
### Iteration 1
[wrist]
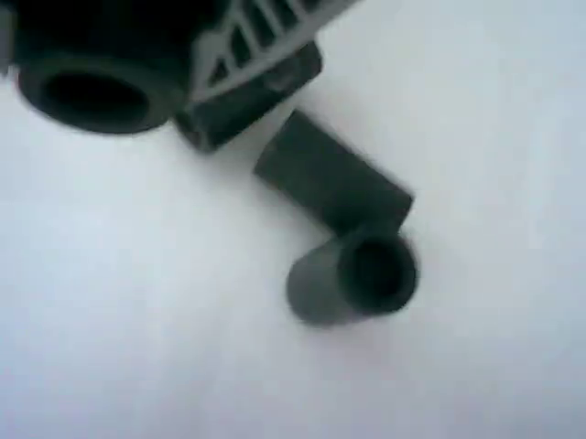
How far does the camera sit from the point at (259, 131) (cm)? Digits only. 21.5

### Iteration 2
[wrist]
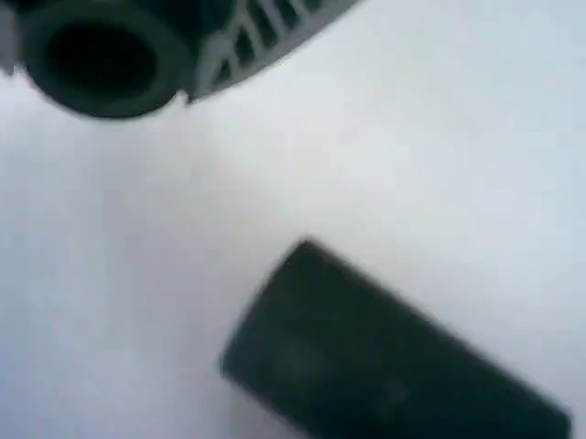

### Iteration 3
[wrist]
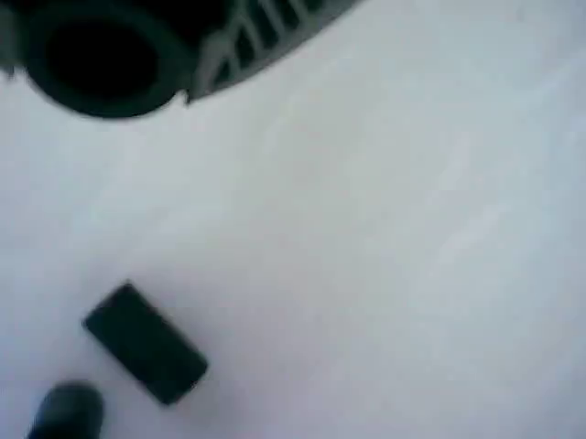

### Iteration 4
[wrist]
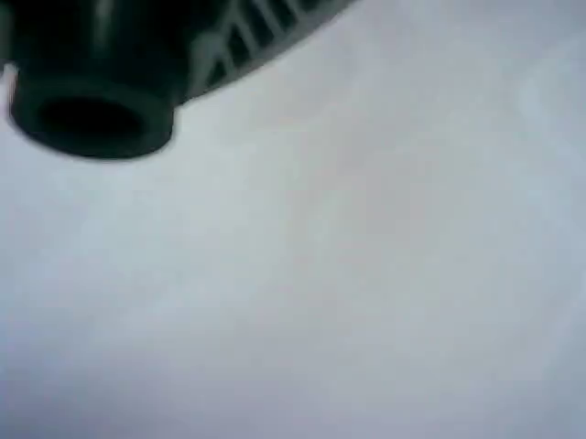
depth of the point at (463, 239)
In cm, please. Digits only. 20.3
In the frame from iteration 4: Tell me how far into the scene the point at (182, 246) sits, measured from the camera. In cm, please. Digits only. 20.7
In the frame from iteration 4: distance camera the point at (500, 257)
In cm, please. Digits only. 20.7

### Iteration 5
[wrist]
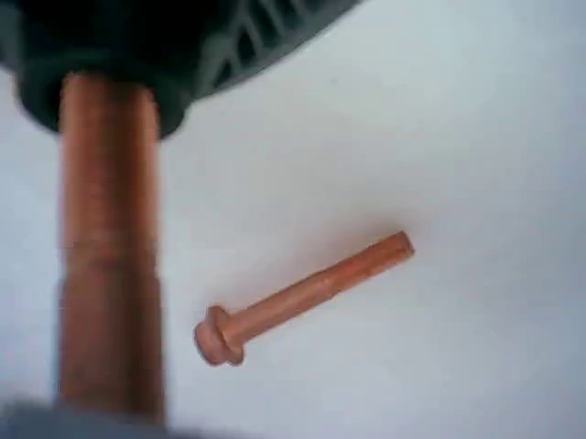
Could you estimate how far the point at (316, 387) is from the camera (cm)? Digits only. 19.9
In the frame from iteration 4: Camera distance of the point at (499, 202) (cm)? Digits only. 19.6
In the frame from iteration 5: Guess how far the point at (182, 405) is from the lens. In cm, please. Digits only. 19.3
